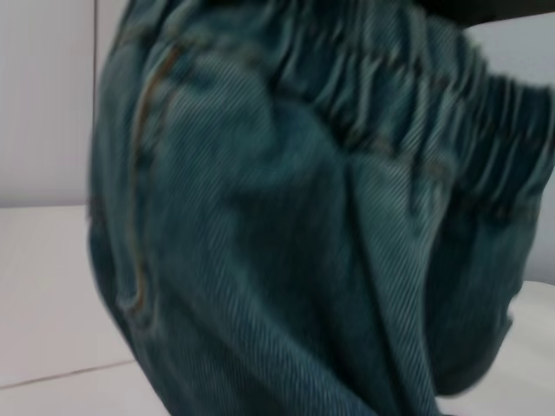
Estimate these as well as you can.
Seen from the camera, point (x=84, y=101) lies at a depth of 0.889 metres.
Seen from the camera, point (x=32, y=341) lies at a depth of 0.409 metres.
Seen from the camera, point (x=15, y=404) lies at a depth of 0.325 metres.
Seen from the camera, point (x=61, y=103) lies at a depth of 0.867 metres.
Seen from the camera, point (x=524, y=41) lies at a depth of 0.729 metres.
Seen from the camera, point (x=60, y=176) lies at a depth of 0.894 metres.
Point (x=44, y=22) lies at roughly 0.821 metres from the camera.
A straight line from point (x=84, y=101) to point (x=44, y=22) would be 0.132 metres long.
